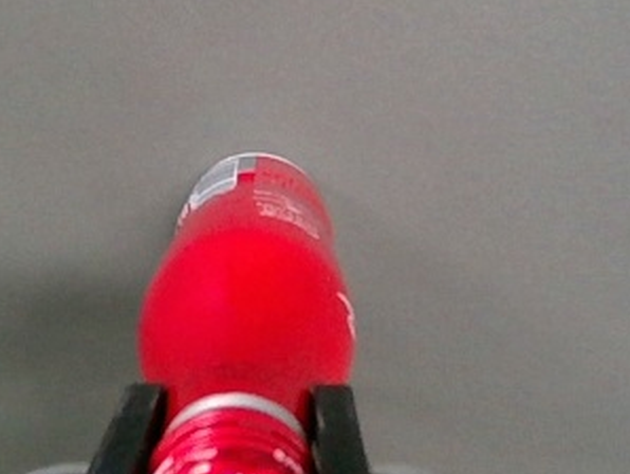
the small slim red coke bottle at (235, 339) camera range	15.6 cm
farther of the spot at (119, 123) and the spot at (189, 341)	the spot at (119, 123)
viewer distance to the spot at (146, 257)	30.2 cm
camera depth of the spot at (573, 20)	29.5 cm
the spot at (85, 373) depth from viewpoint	31.1 cm
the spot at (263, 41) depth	28.6 cm
